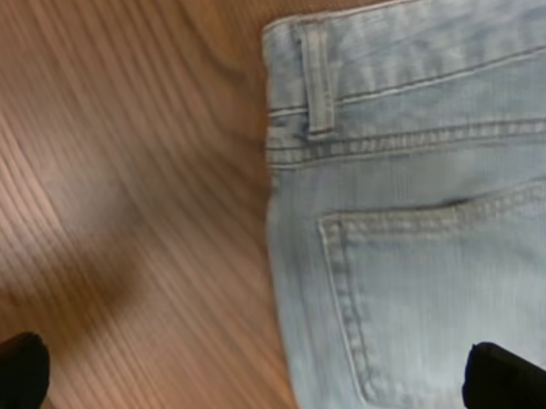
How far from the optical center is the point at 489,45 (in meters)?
0.198

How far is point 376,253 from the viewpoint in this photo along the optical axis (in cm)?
22.1

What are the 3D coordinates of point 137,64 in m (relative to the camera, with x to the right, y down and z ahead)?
(-0.064, -0.066, 0.204)

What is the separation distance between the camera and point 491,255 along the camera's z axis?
220 millimetres

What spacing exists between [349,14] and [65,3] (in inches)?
5.13

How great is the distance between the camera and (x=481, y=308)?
8.91 inches

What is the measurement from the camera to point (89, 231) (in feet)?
0.732

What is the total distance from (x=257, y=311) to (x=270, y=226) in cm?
4.7

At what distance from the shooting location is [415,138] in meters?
0.209

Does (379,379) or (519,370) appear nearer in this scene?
(519,370)

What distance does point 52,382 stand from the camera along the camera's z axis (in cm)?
24.4

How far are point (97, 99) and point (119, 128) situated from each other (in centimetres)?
1.7

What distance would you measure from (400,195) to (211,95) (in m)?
0.103

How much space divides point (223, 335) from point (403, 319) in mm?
95

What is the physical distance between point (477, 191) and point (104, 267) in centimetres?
19.1

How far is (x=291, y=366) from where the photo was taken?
0.778ft

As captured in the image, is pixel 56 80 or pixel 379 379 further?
pixel 379 379

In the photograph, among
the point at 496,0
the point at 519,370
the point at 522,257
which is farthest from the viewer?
the point at 522,257

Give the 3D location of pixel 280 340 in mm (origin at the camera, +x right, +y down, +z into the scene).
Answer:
(4, 73, 234)

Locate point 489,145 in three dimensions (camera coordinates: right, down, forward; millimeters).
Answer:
(101, -28, 208)

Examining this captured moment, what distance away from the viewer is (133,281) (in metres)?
0.229

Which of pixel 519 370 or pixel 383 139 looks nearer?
pixel 519 370

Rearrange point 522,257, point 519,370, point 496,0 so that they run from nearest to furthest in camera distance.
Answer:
point 519,370 → point 496,0 → point 522,257
